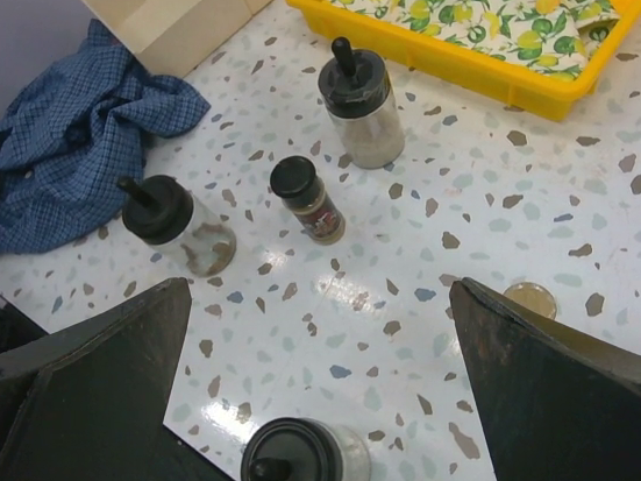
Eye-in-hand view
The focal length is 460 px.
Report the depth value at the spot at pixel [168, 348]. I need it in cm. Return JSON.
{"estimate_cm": 12.9}
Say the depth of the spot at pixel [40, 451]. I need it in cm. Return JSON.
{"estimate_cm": 7.3}
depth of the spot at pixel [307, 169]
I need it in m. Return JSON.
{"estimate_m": 0.380}
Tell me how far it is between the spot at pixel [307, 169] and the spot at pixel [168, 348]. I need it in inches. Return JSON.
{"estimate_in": 10.6}
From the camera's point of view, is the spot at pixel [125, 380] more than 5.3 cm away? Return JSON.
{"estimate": true}
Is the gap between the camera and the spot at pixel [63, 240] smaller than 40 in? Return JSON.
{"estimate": true}
